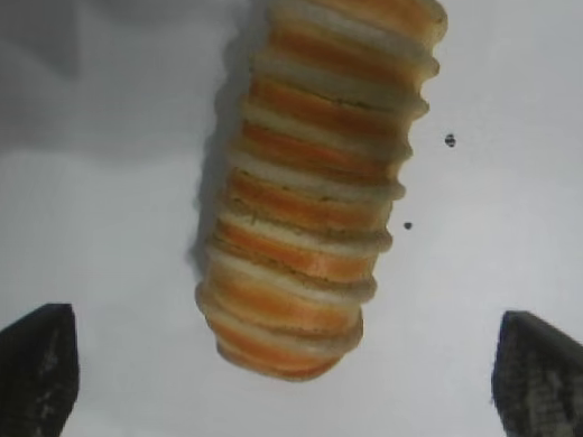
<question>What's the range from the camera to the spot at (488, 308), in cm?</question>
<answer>20.1 cm.</answer>
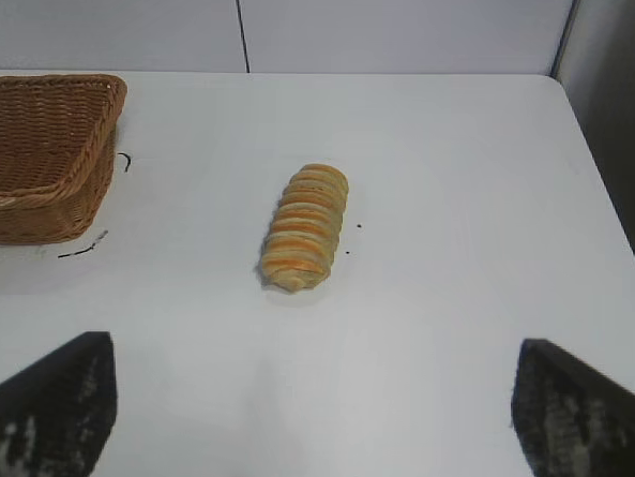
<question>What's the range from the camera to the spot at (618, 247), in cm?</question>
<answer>48.0 cm.</answer>
